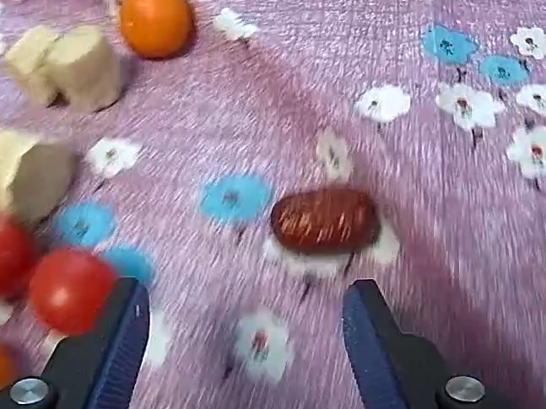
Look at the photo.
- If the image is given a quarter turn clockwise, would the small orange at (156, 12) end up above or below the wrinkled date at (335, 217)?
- Above.
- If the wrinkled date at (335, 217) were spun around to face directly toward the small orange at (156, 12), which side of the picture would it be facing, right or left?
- Left.
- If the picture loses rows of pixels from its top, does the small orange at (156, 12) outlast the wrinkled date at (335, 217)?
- No.
